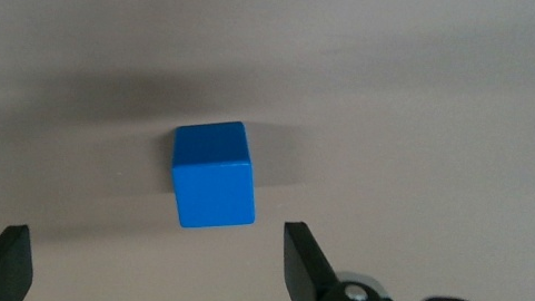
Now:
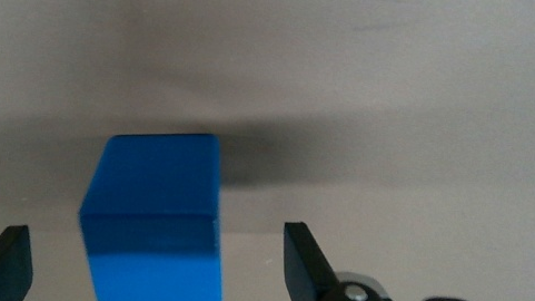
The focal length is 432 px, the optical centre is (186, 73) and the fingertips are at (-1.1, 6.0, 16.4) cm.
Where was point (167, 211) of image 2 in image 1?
[220, 162]
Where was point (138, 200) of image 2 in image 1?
[202, 157]
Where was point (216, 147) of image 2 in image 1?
[244, 128]
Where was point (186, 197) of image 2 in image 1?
[230, 154]
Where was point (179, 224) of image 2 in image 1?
[228, 168]
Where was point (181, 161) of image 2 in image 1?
[224, 137]
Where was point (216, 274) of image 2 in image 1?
[250, 200]
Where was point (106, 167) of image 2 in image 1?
[178, 143]
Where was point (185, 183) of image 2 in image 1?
[228, 148]
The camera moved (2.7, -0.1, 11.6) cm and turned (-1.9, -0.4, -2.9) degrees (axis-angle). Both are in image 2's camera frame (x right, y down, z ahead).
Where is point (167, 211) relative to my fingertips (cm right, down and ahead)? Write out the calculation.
In image 1: (220, 162)
Lens distortion: small
Corrected for the turn = (220, 162) rotated by (1.9, 0.4, 2.9) degrees = (219, 149)
Shift in y = 149 - 211 = -62 px
Pixels from centre = 149 - 73 = 76 px
Depth = (focal length * move down - pixels from centre * move ahead) / shift = (432 * (-0.1) - 76 * 11.6) / (-62) = (-43.2 - 881.6) / (-62) = -924.8 / (-62) = 14.9 cm
Right of the camera = (x - centre x) * depth / focal length = (167 - 186) * 14.9 / 432 = -0.7 cm
Down from the camera = (y - centre y) * depth / focal length = (211 - 73) * 14.9 / 432 = 4.8 cm
Offset = (right, down, depth) - fingertips = (-0.7, 4.8, 14.9) - (-1.1, 6.0, 16.4) = (0.4, -1.2, -1.5) cm
Between the fingers? maybe
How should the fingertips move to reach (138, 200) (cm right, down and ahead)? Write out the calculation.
In image 1: (202, 157)
Lens distortion: small
Corrected for the turn = (202, 157) rotated by (1.9, 0.4, 2.9) degrees = (201, 143)
Shift in x = 201 - 138 = 63 px
Pixels from centre = 201 - 186 = 15 px
Depth = (focal length * move right - pixels from centre * move ahead) / shift = (432 * 2.7 - 15 * 11.6) / 63 = (1166.4 - 174) / 63 = 992.4 / 63 = 15.8 cm
Right of the camera = (x - centre x) * depth / focal length = (138 - 186) * 15.8 / 432 = -1.8 cm
Down from the camera = (y - centre y) * depth / focal length = (200 - 73) * 15.8 / 432 = 4.6 cm
Offset = (right, down, depth) - fingertips = (-1.8, 4.6, 15.8) - (-1.1, 6.0, 16.4) = (-0.7, -1.4, -0.6) cm
Between the fingers? maybe
